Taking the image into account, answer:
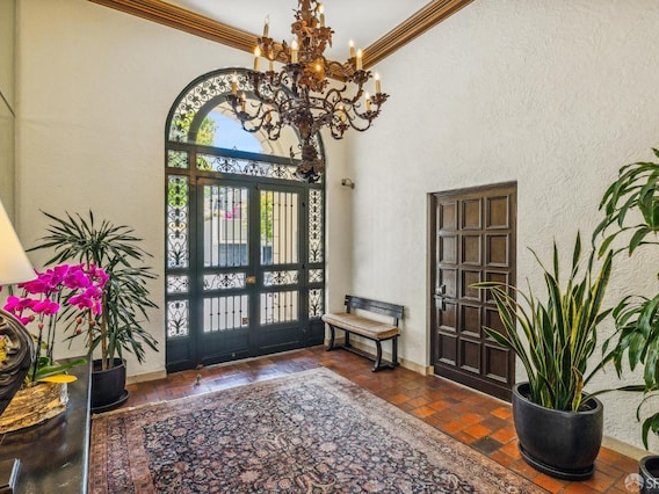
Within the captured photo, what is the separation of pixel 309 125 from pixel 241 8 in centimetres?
241

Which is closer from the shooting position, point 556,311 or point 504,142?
point 556,311

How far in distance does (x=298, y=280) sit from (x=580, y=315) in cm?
344

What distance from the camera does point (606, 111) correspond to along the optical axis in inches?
102

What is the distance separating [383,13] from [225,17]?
1797mm

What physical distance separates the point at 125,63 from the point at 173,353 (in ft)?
10.6

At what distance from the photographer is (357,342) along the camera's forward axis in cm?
501

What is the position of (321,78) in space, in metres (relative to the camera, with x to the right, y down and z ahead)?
(-0.05, -1.09, 2.27)

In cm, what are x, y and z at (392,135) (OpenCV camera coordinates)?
(80, -142, 446)

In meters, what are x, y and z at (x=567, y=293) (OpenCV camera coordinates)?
(1.58, 0.31, 2.32)

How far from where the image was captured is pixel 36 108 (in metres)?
3.37

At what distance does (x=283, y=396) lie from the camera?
11.2 feet

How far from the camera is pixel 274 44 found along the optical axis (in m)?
2.33

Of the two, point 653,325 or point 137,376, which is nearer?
point 653,325

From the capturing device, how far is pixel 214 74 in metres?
4.33

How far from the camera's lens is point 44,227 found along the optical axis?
11.2 feet

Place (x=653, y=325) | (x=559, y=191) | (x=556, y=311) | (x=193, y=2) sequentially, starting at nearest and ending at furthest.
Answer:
(x=653, y=325)
(x=556, y=311)
(x=559, y=191)
(x=193, y=2)

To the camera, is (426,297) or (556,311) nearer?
(556,311)

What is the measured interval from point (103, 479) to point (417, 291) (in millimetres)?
3242

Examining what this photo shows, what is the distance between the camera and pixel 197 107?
13.9 feet

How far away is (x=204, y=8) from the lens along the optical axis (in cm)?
390

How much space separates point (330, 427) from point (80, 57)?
425 centimetres

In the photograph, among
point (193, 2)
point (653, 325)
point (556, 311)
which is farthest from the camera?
point (193, 2)
